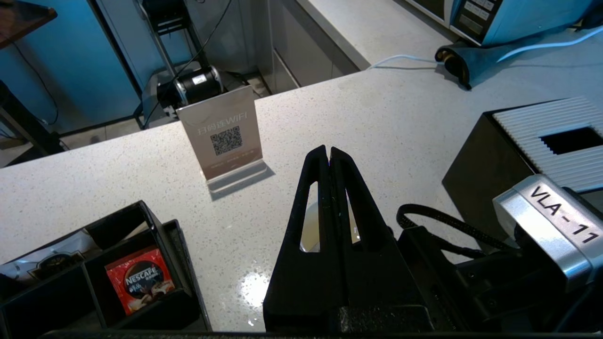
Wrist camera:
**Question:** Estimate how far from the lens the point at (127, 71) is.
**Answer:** 163.5 cm

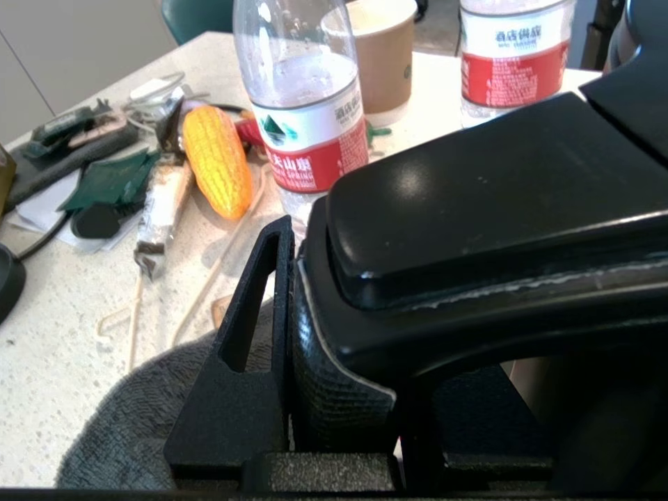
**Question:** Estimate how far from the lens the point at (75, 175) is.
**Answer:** 47.8 cm

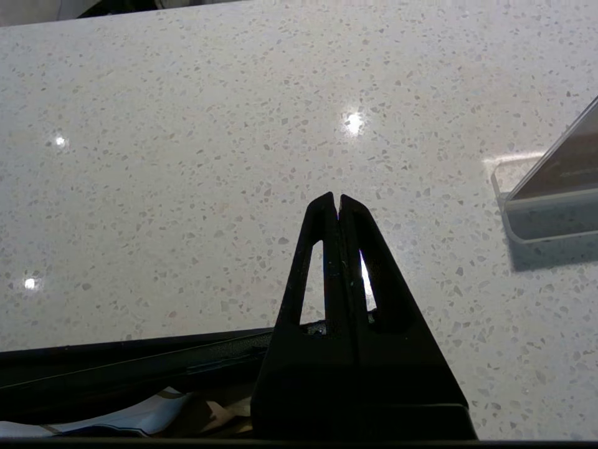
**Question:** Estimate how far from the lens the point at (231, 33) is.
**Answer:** 28.6 cm

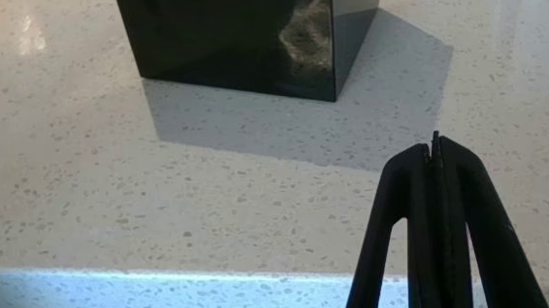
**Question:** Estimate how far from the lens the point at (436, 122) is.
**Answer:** 33.6 cm

